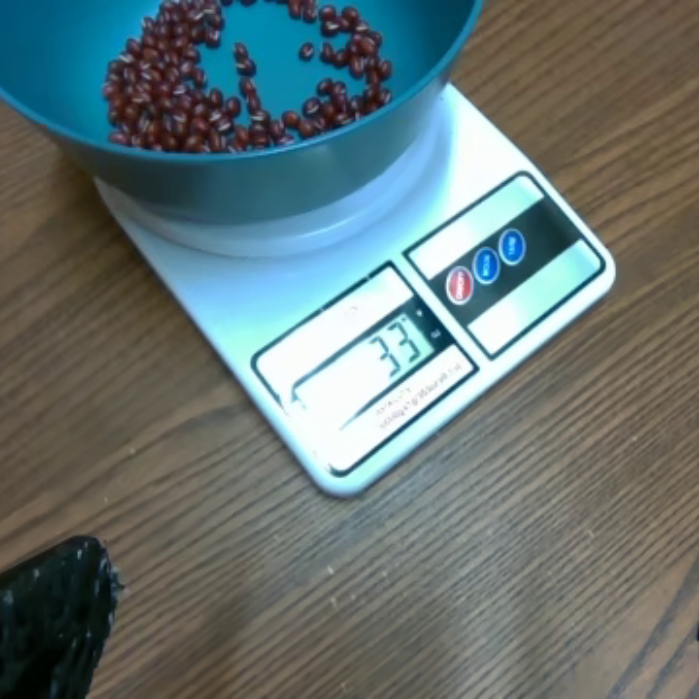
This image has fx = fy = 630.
Question: sideways and vertical correction to aim the gripper at the blue bowl at column 37, row 45, in metres? Format: JSON Use signs: + is right and down.
Answer: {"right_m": -0.132, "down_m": -0.072}

Question: Along the approach direction, how far must the gripper still advance to reach the blue bowl at column 37, row 45, in metres? Format: JSON
Answer: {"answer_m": 0.168}

Question: In 3D, how far are the fingertips from the white plastic scale at column 369, row 303, in metres? Format: JSON
Answer: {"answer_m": 0.157}

